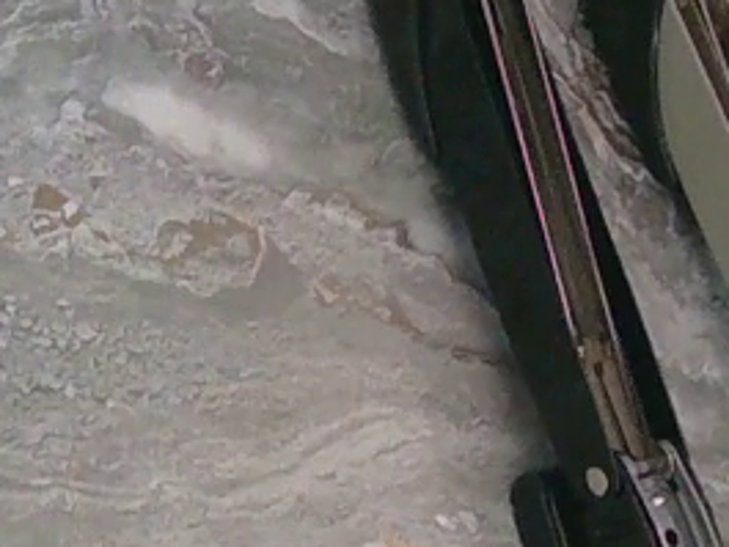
**So how far away from us is point 169,369 in this picture in metres? Reply in plain English.**
Roughly 0.201 m.

**Point 378,232 further away than point 658,229? True or false?**
false

**Find the depth of point 240,207. Answer in metres. Reply in plain English.**
Somewhere near 0.222 m.

**Report the depth value at point 587,471. Answer in metres. Reply in plain English.**
0.214 m or so.

